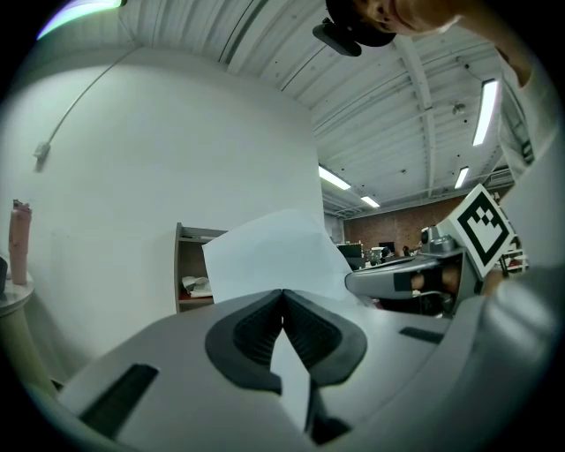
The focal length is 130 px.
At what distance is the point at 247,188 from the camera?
2.367ft

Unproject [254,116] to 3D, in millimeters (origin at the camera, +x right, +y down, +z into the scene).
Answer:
(-211, -826, 830)

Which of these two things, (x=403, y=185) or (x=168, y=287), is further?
(x=403, y=185)

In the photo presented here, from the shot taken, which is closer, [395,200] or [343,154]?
[343,154]

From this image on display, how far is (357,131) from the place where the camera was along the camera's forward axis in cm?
157.6

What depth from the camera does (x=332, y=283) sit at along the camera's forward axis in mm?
160

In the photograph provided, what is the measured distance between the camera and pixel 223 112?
68.3 centimetres

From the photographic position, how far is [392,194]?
3422 millimetres

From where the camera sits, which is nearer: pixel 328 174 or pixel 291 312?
pixel 291 312

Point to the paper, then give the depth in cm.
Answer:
(269, 252), 17.9 cm

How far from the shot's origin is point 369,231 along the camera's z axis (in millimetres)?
4354

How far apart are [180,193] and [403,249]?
465.4cm

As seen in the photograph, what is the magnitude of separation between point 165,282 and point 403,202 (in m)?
5.753

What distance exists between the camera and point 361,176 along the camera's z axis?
272.9 cm

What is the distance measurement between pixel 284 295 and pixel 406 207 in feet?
17.949

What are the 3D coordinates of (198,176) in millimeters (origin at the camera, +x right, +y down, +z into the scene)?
(-417, -243, 572)

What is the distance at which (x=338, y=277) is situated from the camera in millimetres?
166

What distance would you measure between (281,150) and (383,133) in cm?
187.2
